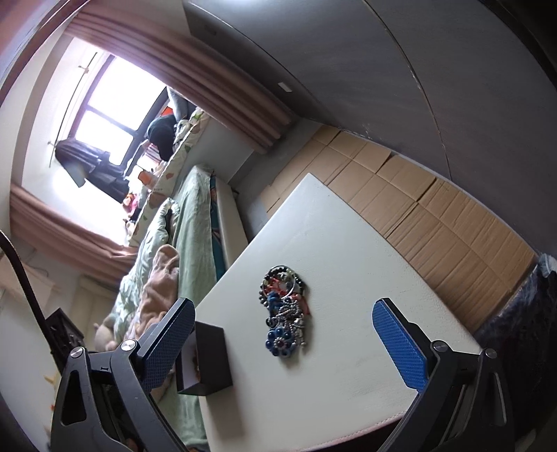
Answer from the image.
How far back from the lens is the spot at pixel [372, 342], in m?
0.173 m
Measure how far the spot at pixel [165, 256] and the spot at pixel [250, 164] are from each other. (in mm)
1264 mm
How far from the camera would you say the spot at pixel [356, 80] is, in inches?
20.1 in
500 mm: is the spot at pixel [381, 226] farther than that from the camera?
Yep
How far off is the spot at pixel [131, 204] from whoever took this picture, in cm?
223.9 cm
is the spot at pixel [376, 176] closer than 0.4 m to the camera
Nope
